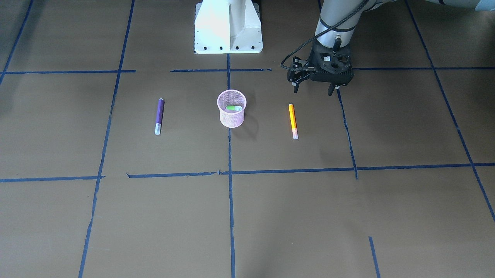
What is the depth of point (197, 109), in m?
0.92
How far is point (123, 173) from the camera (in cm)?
81.7
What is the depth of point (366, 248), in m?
0.76
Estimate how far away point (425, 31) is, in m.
1.13
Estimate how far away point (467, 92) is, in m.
1.01
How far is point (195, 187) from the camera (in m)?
0.81
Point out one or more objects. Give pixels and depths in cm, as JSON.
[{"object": "orange highlighter pen", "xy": [293, 119], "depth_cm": 91.4}, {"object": "purple highlighter pen", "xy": [161, 104], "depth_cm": 91.7}]
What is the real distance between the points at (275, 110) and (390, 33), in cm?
63.4
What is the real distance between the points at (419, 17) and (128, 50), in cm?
122.5
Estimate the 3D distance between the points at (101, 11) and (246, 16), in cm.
59.3
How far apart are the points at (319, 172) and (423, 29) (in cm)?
82.0
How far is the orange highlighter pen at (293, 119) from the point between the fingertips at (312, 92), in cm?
20.1
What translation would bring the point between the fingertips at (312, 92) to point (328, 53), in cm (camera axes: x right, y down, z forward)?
-0.6, -5.0, -16.5
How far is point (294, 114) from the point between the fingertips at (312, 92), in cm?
20.4
